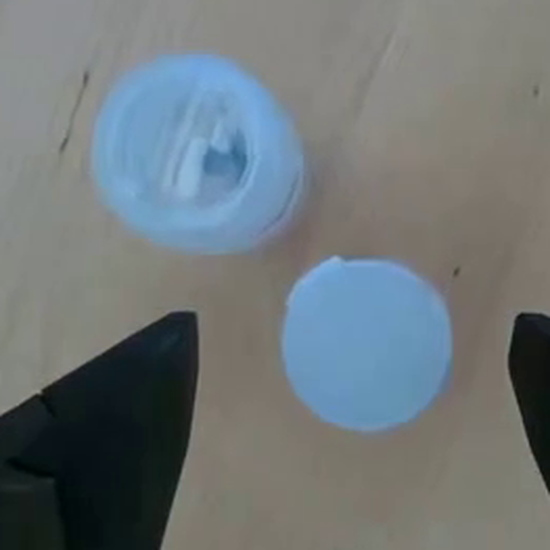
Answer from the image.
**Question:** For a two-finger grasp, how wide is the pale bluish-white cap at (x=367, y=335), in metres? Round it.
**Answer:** 0.03 m

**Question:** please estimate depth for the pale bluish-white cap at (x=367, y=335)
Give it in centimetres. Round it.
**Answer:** 11 cm

